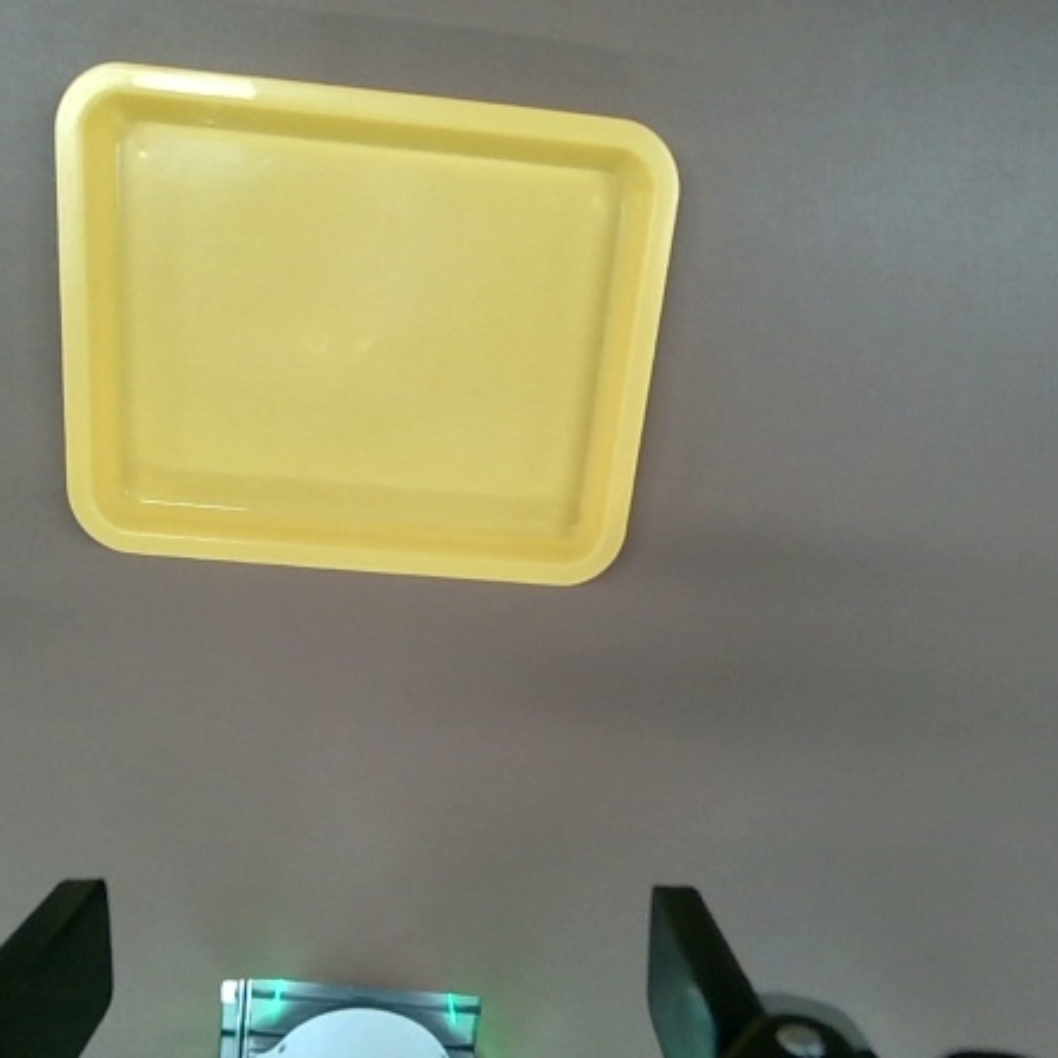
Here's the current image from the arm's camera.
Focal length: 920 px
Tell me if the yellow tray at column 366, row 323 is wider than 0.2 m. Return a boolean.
true
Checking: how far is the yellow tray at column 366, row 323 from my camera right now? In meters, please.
around 0.54 m
